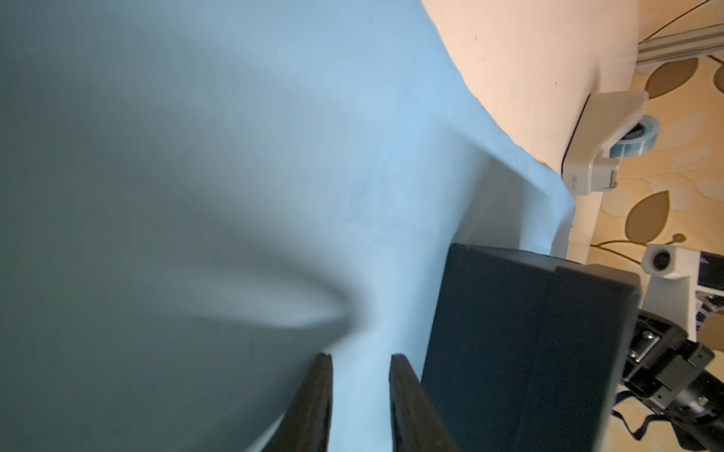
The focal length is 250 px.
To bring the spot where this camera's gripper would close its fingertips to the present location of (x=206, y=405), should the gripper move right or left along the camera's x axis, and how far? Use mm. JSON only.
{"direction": "left", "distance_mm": 44}

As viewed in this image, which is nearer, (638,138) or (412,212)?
(412,212)

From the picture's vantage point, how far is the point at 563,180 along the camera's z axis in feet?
0.938

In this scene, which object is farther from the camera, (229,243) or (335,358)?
(335,358)

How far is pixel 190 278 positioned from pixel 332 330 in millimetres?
53

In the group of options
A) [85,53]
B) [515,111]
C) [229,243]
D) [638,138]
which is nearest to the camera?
[85,53]

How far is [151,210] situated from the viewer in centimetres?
5.7

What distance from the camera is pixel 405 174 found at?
3.90 inches

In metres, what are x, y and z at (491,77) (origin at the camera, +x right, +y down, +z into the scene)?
(0.073, -0.077, 0.140)

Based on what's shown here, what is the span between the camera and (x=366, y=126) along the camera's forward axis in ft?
0.268

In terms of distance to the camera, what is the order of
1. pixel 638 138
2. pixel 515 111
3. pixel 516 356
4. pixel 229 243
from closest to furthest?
pixel 229 243 → pixel 516 356 → pixel 515 111 → pixel 638 138

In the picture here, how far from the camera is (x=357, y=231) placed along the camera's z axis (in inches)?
3.65

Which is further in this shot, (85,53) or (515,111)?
(515,111)

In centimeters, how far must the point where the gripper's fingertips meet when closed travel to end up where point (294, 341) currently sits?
2.7

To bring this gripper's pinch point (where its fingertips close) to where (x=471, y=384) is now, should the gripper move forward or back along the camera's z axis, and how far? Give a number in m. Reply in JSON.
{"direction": "forward", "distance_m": 0.031}

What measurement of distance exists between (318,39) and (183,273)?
6.7cm

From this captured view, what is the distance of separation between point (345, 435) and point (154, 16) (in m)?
0.147

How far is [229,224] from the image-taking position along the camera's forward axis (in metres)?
0.068

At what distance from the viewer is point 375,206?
0.309 feet

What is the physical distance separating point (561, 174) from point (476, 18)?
0.779ft

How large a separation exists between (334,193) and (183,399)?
69 millimetres

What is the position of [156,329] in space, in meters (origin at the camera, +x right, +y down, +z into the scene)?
(-0.051, 0.024, 0.062)

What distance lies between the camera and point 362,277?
10.1 centimetres

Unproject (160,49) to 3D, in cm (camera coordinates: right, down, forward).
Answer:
(-4.2, -3.4, 5.2)

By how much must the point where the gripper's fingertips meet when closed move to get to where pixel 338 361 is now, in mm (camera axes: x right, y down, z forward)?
(-9, 1, 9)

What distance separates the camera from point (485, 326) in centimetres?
12.5

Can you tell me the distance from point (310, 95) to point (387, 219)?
1.99 inches
